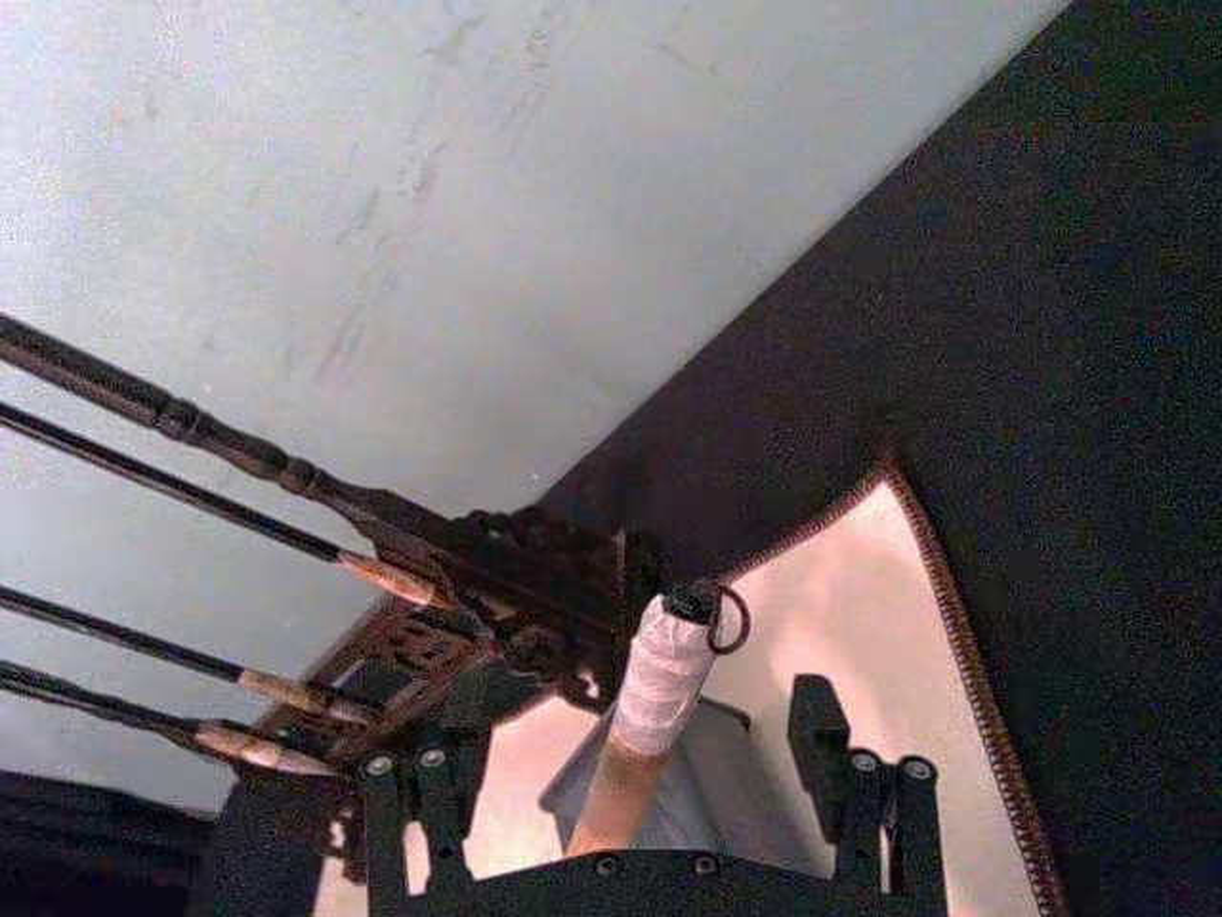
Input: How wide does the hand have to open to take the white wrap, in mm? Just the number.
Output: 14
